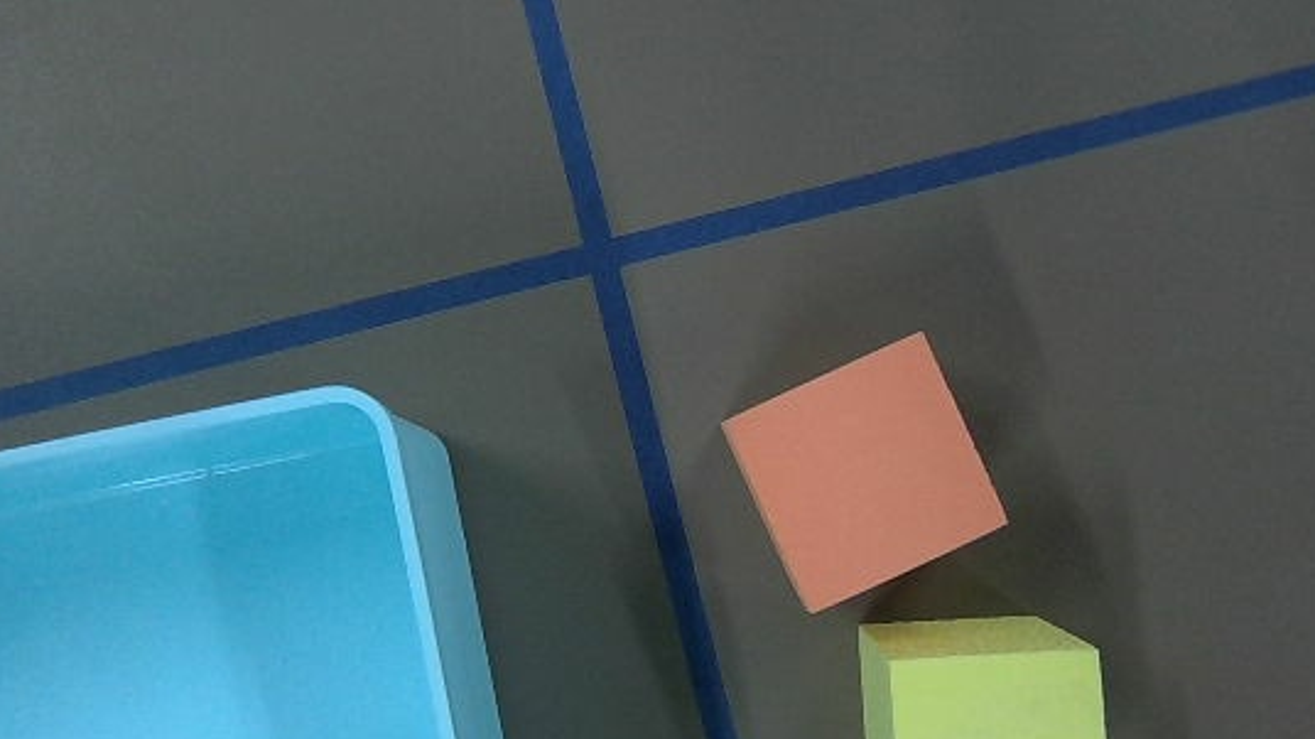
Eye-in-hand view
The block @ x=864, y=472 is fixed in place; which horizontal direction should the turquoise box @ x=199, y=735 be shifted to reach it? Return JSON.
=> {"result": "right"}
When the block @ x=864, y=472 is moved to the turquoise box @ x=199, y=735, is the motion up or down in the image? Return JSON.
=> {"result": "down"}
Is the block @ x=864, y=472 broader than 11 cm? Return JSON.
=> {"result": false}
